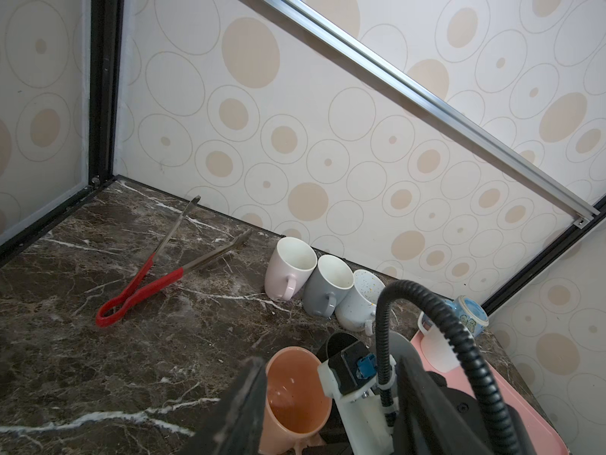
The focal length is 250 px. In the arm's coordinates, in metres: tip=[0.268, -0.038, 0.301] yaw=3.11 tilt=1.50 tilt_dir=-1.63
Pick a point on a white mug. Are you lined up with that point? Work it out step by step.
White mug: pixel (292, 275)
Going straight down, the gripper lands: below the picture
Gap right in the picture ≈ 0.037 m
Gap up in the picture ≈ 0.282 m
Picture right, in the arm's axes = (cos(yaw), sin(yaw)) = (cos(3.11), sin(3.11)) = (-1.000, 0.032)
Picture up, in the arm's axes = (-sin(yaw), cos(yaw)) = (-0.032, -1.000)
Move = gap right × picture right + gap up × picture up = 0.037 × (-1.000, 0.032) + 0.282 × (-0.032, -1.000) = (-0.046, -0.281) m
Goal = tip + move = (0.268, -0.038) + (-0.046, -0.281) = (0.222, -0.319) m
Length of the move = √((-0.046)² + (-0.281)²) = 0.285 m
Lined up (within 0.02 m)? 0.285 ≥ 0.02, so no
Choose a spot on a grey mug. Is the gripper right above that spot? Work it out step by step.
Grey mug: pixel (323, 283)
Going straight down, the gripper lands: below the picture
Gap right in the picture ≈ 0.093 m
Gap up in the picture ≈ 0.288 m
Picture right, in the arm's axes = (cos(yaw), sin(yaw)) = (cos(3.11), sin(3.11)) = (-1.000, 0.032)
Picture up, in the arm's axes = (-sin(yaw), cos(yaw)) = (-0.032, -1.000)
Move = gap right × picture right + gap up × picture up = 0.093 × (-1.000, 0.032) + 0.288 × (-0.032, -1.000) = (-0.102, -0.285) m
Goal = tip + move = (0.268, -0.038) + (-0.102, -0.285) = (0.166, -0.323) m
Length of the move = √((-0.102)² + (-0.285)²) = 0.303 m
Lined up (within 0.02 m)? 0.303 ≥ 0.02, so no
